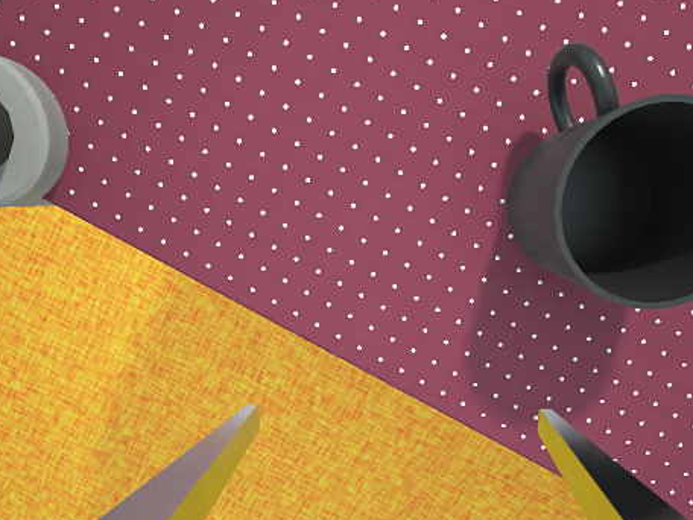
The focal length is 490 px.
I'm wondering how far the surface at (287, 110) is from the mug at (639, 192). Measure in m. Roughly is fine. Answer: It's about 0.22 meters.
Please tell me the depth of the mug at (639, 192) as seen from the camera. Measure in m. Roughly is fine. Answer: I'd estimate 0.29 meters.
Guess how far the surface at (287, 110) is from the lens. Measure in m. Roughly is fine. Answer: Approximately 0.31 meters.
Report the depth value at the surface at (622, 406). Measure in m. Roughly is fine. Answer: About 0.31 meters from the camera.
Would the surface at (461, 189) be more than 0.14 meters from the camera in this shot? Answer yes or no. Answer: yes
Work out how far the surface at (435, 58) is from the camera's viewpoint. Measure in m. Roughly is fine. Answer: Its depth is about 0.30 meters.
